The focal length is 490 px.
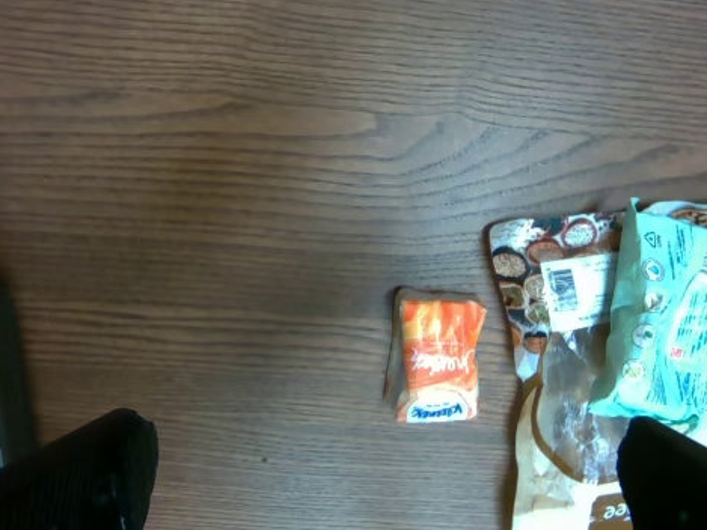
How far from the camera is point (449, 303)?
27.3 centimetres

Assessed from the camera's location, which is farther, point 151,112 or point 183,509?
point 183,509

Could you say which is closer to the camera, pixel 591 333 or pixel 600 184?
pixel 591 333

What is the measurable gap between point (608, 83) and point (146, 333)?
315mm

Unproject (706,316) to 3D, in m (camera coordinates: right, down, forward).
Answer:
(0.195, 0.029, 0.256)

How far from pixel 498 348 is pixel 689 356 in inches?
4.11

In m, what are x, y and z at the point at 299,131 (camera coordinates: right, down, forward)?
(-0.031, -0.077, 0.286)

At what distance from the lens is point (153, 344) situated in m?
0.304

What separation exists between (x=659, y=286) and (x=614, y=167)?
8.3 cm

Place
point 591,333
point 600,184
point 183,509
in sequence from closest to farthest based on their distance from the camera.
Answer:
point 591,333
point 600,184
point 183,509

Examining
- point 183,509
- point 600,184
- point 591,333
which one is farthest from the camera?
point 183,509

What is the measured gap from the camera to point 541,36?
27.8cm

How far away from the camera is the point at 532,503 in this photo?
0.960 ft

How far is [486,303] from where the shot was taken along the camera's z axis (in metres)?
0.300

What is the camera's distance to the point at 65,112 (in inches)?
11.19

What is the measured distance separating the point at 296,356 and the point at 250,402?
0.041m

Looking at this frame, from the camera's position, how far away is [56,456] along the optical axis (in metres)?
0.075

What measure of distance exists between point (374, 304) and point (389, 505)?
0.443ft

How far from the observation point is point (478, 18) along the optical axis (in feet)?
0.909

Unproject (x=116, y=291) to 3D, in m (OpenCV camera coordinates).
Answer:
(-0.140, 0.016, 0.299)

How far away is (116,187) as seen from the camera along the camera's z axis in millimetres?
290

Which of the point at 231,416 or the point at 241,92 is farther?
the point at 231,416
